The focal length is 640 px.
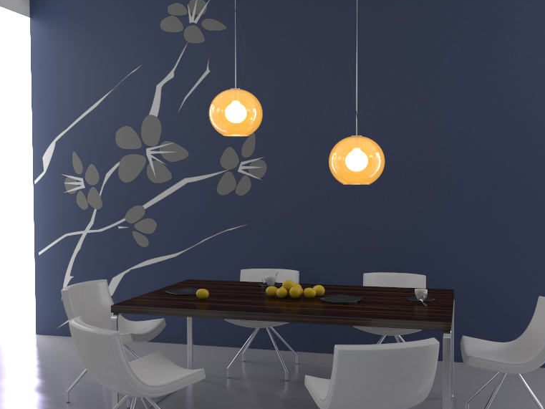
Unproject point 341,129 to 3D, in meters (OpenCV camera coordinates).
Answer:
(0.61, -0.67, 5.62)

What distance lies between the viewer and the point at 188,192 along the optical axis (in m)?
6.06

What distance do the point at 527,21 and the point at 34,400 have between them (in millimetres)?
4786

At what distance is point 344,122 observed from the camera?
5.61 meters

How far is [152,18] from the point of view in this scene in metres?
6.12

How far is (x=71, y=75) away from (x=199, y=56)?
136 cm

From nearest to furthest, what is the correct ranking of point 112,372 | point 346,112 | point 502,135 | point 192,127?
point 112,372, point 502,135, point 346,112, point 192,127

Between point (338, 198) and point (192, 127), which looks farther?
point (192, 127)

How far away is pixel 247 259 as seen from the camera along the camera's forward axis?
5.91m

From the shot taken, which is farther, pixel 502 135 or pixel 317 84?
pixel 317 84

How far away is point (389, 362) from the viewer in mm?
2795

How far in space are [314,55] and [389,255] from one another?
189cm

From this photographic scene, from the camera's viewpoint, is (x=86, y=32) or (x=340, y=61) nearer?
(x=340, y=61)

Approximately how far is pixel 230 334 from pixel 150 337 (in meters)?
1.51

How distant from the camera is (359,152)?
3.89m

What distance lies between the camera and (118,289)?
20.7 feet

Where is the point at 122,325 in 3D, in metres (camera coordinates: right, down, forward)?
(-1.13, 0.91, 4.81)

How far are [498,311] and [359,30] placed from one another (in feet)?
8.83

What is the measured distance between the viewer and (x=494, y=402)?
4352 mm

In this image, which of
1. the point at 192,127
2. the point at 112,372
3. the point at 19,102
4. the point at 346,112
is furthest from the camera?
the point at 19,102

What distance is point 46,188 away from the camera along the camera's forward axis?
651 cm

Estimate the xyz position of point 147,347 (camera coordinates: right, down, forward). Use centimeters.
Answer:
(-117, 135, 604)

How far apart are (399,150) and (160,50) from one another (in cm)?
247
